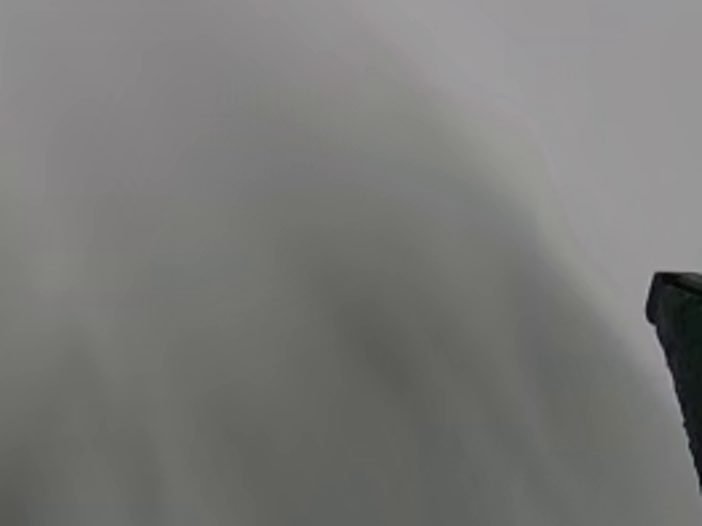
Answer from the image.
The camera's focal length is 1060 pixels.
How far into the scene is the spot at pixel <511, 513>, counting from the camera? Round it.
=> approx. 0.15 metres
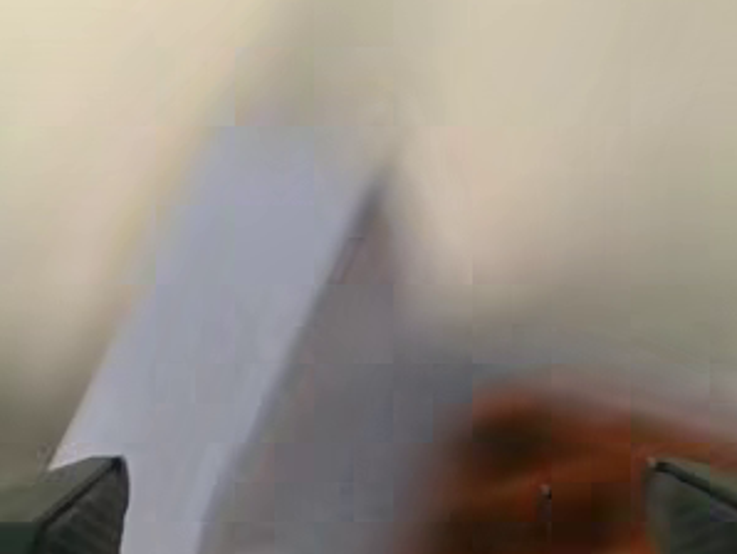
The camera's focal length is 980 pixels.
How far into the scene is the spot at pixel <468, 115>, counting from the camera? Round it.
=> approx. 0.25 metres
